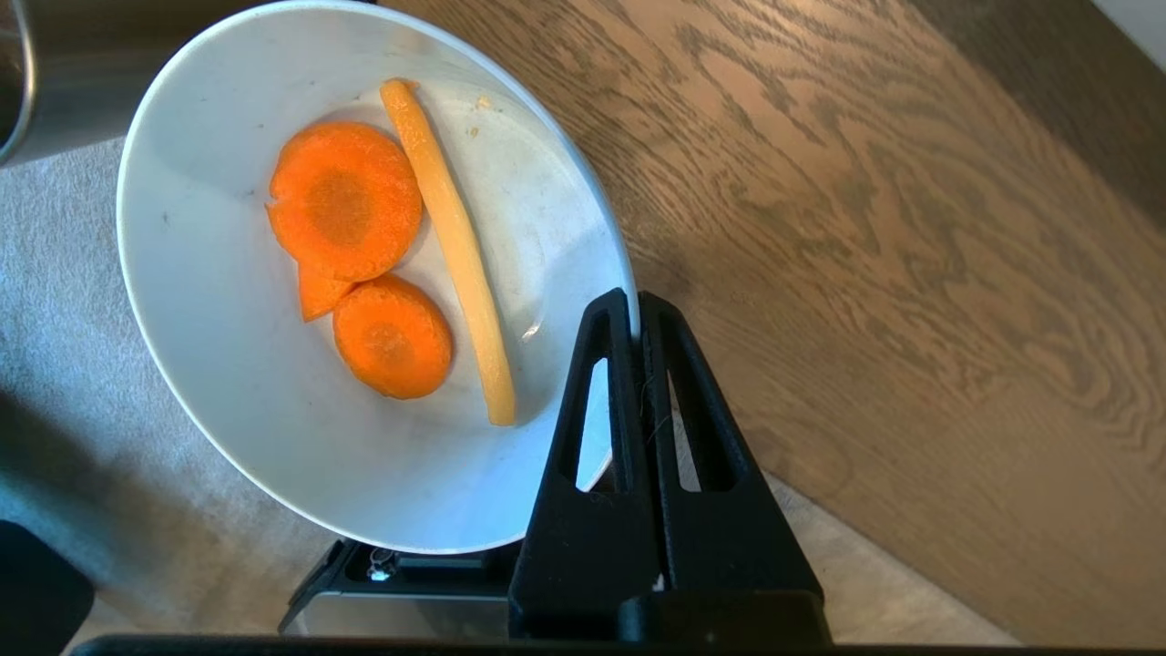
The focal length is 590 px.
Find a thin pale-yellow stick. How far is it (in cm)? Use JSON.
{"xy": [406, 115], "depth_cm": 14.0}
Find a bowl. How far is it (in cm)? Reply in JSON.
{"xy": [398, 472], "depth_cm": 16.0}
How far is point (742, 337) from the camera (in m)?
0.625
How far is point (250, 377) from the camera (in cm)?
15.3
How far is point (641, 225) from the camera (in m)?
0.576
